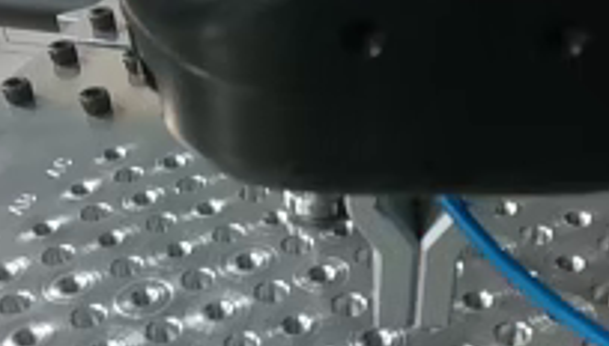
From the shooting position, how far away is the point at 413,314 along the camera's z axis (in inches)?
6.61

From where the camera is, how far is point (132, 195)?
26.6 centimetres

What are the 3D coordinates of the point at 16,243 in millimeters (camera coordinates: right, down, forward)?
(-78, 19, 249)

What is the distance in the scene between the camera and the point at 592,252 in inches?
9.07

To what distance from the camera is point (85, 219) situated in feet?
0.849

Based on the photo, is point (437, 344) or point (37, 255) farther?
point (37, 255)

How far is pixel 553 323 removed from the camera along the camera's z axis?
0.687ft

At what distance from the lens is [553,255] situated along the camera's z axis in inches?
9.08

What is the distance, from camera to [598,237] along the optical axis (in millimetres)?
236

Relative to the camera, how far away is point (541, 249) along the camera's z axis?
0.233 meters

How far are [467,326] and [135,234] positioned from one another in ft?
0.312

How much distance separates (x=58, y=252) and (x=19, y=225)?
18 mm

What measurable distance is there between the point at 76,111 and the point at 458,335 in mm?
163

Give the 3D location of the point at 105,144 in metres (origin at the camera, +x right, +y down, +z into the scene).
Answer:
(-0.062, -0.009, 0.290)

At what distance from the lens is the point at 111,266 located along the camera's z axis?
9.37 inches

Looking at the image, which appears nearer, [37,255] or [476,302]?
[476,302]

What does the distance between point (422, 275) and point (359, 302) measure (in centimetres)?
6.3

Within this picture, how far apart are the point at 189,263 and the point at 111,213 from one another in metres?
0.035

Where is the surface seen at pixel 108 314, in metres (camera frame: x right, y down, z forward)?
(-0.048, 0.035, 0.222)

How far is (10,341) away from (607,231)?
6.04 inches
